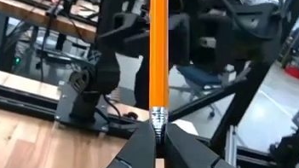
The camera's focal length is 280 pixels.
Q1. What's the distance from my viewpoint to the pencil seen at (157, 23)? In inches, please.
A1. 4.6 in.

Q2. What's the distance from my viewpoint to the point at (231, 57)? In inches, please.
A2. 13.2 in.

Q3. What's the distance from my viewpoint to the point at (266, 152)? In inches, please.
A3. 33.2 in.

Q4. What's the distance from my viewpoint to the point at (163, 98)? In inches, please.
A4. 4.3 in.

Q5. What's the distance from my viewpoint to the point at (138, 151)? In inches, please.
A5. 3.0 in.

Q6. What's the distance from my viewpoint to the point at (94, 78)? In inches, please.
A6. 23.2 in.

